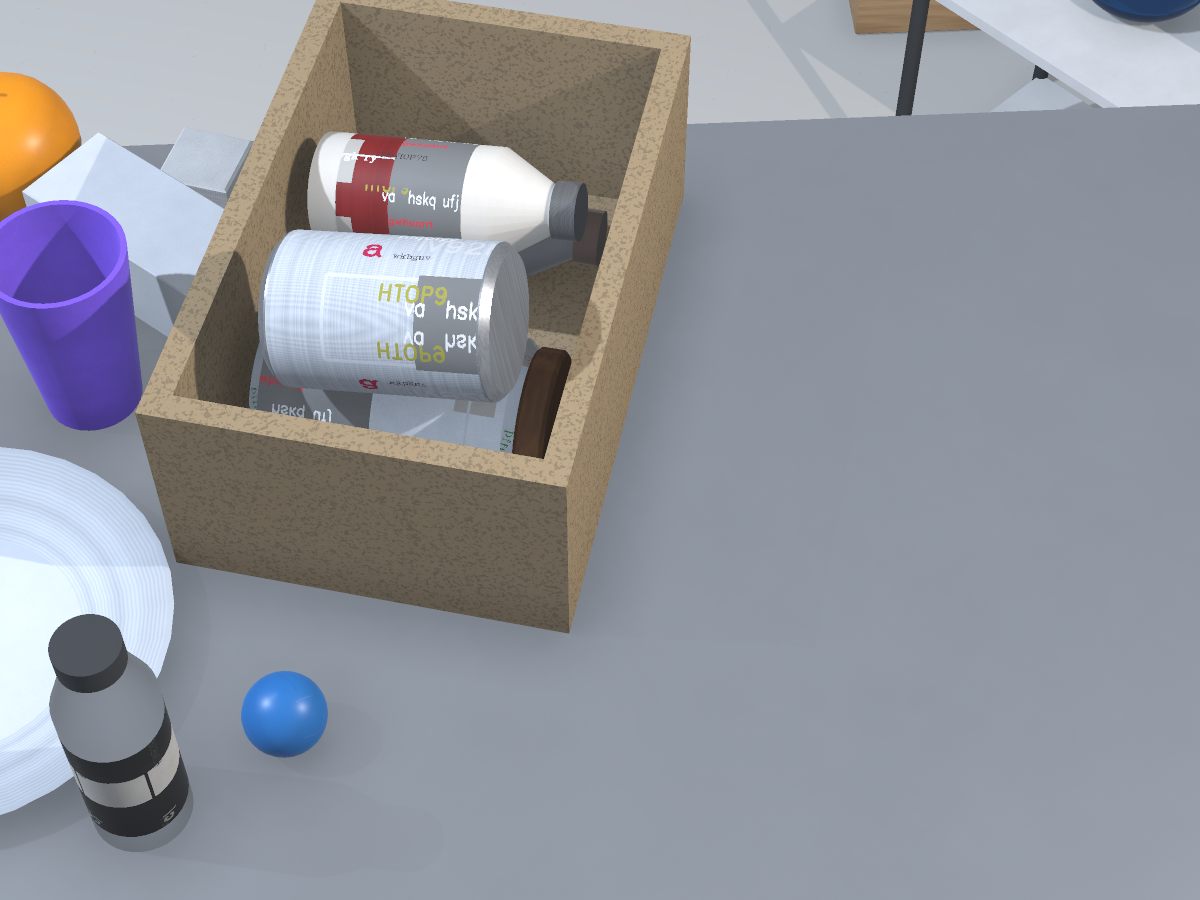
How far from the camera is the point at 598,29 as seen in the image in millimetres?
1124

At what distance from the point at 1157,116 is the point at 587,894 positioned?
59.7 centimetres

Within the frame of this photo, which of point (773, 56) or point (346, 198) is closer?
point (346, 198)

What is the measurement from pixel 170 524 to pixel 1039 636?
0.425m

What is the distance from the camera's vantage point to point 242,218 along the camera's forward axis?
1.041 metres

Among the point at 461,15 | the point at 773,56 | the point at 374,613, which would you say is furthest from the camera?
the point at 773,56

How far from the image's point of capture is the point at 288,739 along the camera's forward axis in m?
0.972

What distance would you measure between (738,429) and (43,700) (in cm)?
37.4

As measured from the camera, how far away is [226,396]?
1055 millimetres

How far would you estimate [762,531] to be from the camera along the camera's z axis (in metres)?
1.076

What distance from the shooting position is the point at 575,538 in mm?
1002

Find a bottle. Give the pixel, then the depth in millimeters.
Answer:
(438,191), 1075 millimeters

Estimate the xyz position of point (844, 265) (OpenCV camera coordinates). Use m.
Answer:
(0.135, -0.102, 1.184)

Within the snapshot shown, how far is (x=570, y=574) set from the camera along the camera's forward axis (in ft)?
3.301

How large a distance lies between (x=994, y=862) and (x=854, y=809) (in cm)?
6.7

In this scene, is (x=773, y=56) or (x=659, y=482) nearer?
(x=659, y=482)

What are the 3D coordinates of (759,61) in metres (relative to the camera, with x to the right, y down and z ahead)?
(0.195, -0.475, 2.615)

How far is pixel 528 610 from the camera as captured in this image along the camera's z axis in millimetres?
1030
